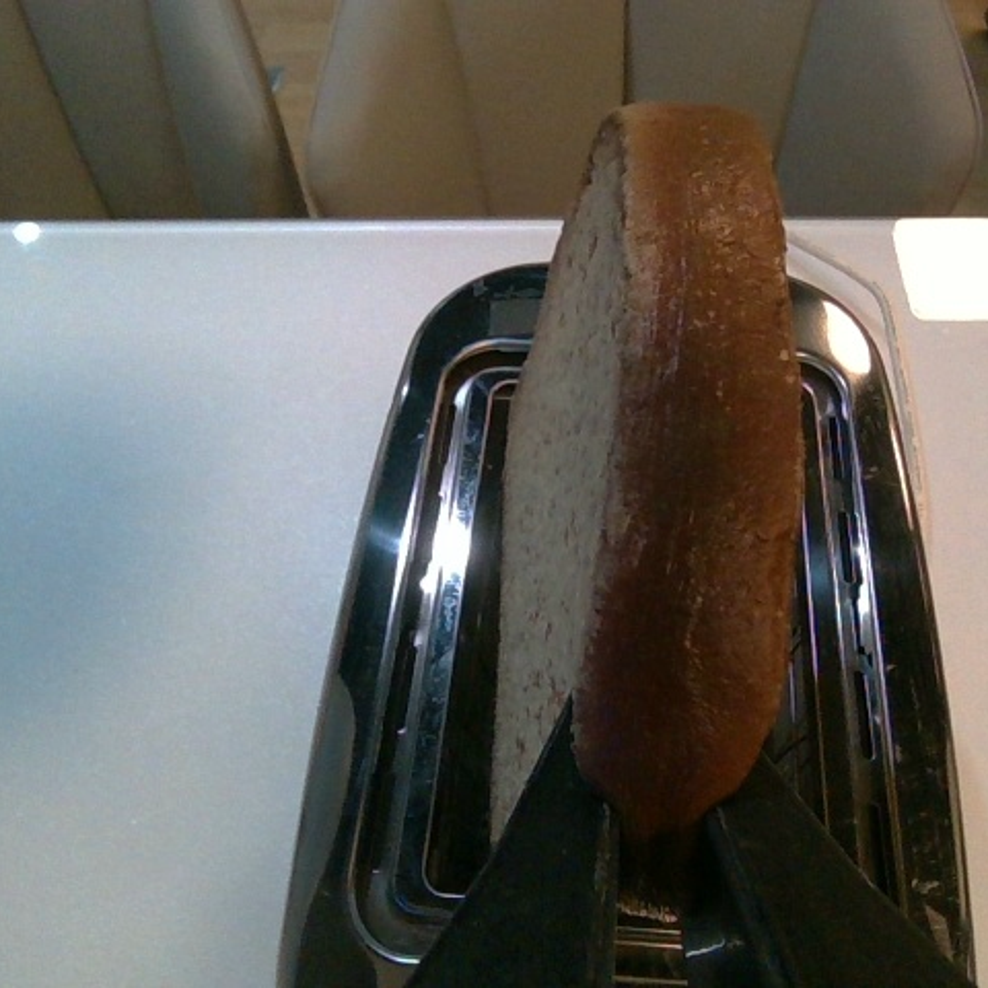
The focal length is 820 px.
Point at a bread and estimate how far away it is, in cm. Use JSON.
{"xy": [651, 474], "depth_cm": 7.1}
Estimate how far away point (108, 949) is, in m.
0.343
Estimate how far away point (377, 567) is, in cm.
22.2
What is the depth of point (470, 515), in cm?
23.1
